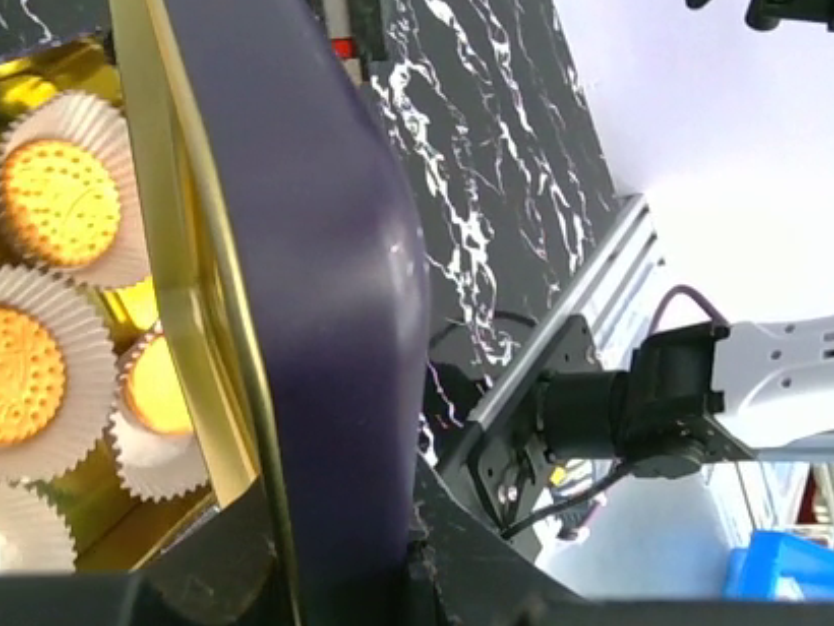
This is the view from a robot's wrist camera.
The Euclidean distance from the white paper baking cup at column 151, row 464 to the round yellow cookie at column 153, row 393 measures 3.1 cm.
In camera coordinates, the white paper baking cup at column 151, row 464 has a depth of 30.7 cm.
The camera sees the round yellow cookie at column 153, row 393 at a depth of 32.3 cm.
